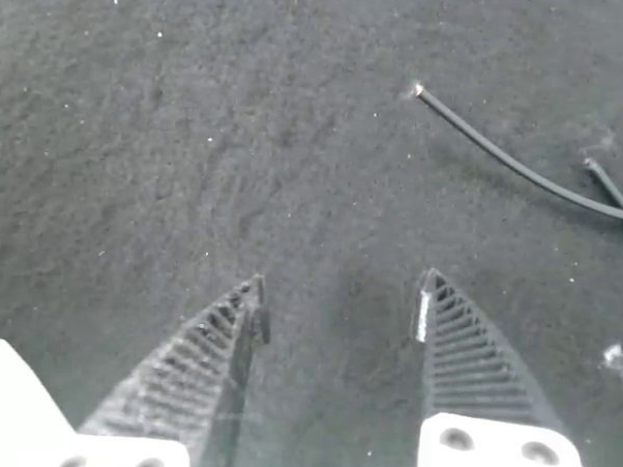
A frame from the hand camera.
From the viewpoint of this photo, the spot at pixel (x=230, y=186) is 6 in away.
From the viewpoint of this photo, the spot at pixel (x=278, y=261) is 6 in away.
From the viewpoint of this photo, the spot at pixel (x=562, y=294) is 6 in away.
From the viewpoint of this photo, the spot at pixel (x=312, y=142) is 6 in away.
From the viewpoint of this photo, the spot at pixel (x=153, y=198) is 6 in away.
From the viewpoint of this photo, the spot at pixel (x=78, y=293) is 6 in away.
